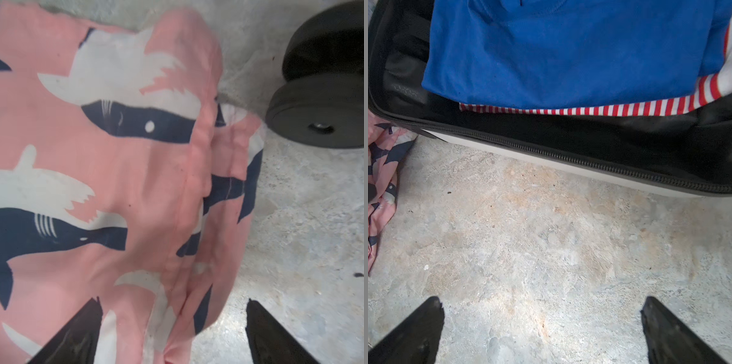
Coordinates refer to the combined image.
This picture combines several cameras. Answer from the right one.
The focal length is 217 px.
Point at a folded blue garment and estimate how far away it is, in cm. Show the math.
Location: (557, 44)
Endpoints: (429, 42), (723, 42)
Size in the image = 723 - 429 = 294 px
Real size ≈ 28.2 cm
Depth = focal length × real size / size in the image = 217 × 28.2 / 294 = 20.8 cm
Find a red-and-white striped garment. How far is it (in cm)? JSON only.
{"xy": [607, 109], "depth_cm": 21.7}
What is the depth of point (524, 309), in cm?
25.5
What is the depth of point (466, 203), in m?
0.31
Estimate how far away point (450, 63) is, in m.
0.25
